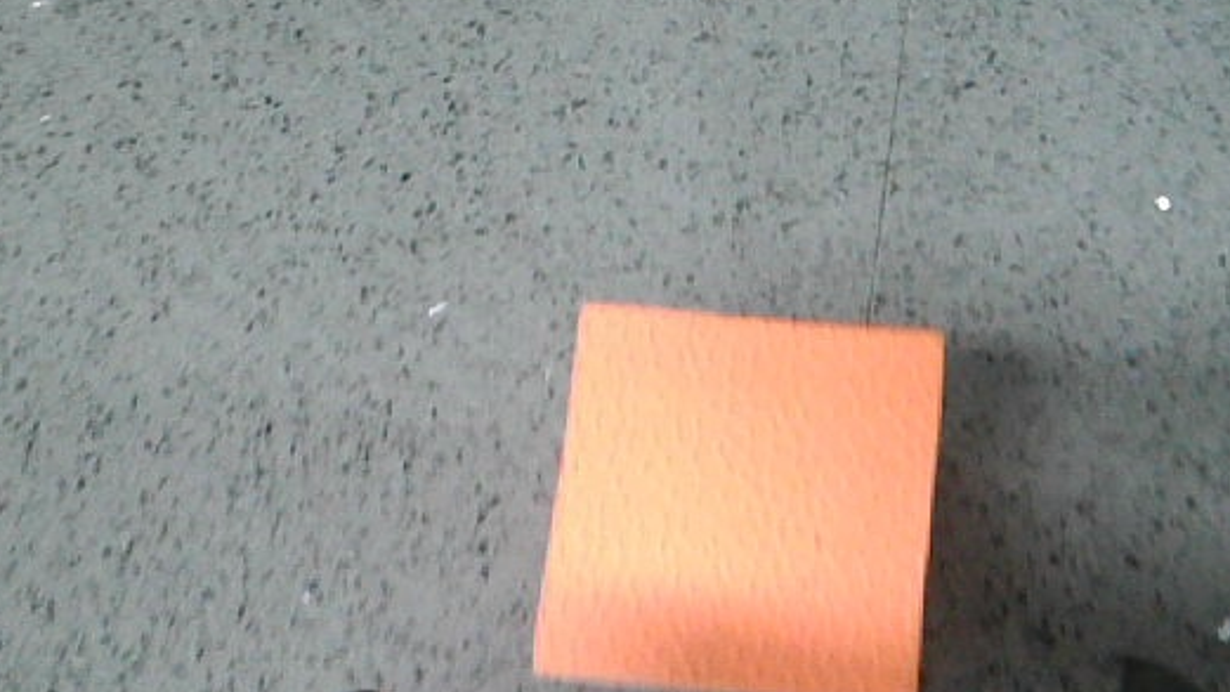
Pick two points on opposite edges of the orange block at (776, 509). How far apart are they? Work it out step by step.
Physical size ≈ 6.0 cm
Edge pixels: (558, 491), (929, 523)
Apparent size = √((929 − 558)² + (523 − 491)²) = 372 px
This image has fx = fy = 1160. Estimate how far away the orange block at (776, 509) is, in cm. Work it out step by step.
Distance from the camera = focal length × physical size ÷ apparent size = 1160 × 6.0 ÷ 372 = 18.7 cm
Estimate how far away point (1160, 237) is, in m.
0.26
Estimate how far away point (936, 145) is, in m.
0.26
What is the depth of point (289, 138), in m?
0.27
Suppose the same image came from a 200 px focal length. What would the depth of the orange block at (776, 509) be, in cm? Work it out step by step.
Distance from the camera = focal length × physical size ÷ apparent size = 200 × 6.0 ÷ 372 = 3.2 cm
